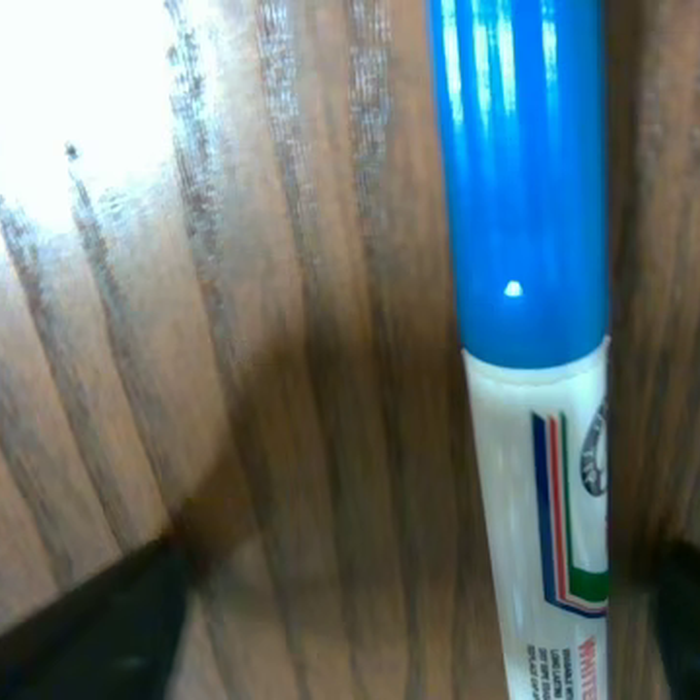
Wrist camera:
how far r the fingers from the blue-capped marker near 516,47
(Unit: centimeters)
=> 7.4 cm
